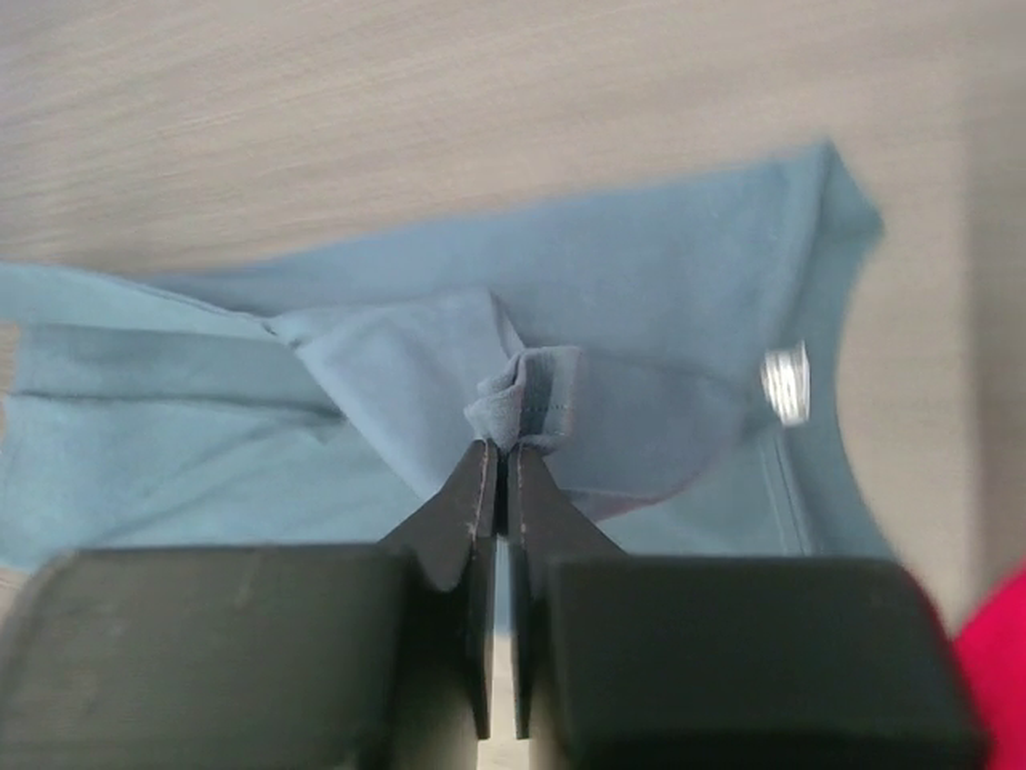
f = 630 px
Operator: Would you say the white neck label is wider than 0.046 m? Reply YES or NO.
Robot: NO
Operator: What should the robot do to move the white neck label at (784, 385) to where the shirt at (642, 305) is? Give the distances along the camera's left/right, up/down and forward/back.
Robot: left: 0.057 m, up: 0.039 m, forward: 0.032 m
